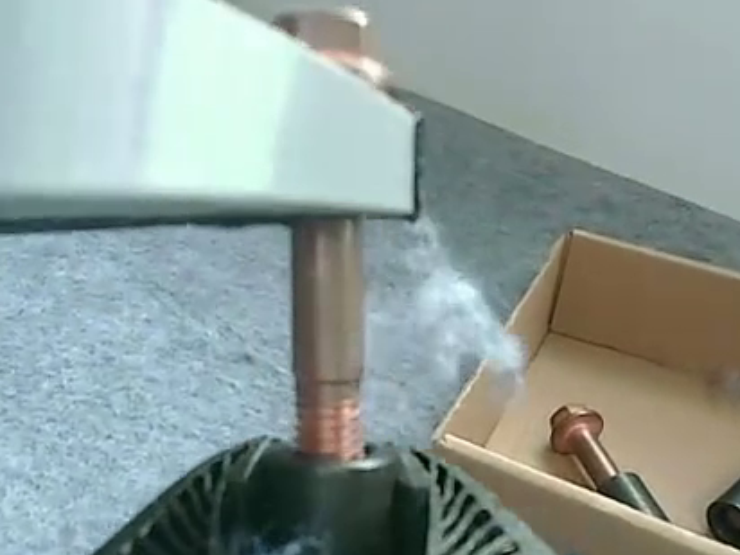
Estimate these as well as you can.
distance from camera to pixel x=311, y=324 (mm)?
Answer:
It's about 108 millimetres away.
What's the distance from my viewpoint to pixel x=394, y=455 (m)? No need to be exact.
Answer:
The camera is 0.11 metres from pixel x=394, y=455.
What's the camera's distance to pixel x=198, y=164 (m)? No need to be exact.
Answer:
It's roughly 0.07 metres from the lens.
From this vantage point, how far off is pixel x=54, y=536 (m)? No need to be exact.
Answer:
About 0.26 metres.
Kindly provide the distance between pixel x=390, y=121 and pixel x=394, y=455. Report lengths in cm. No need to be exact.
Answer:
Looks like 5 centimetres.
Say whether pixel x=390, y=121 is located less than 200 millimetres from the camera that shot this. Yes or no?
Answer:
yes
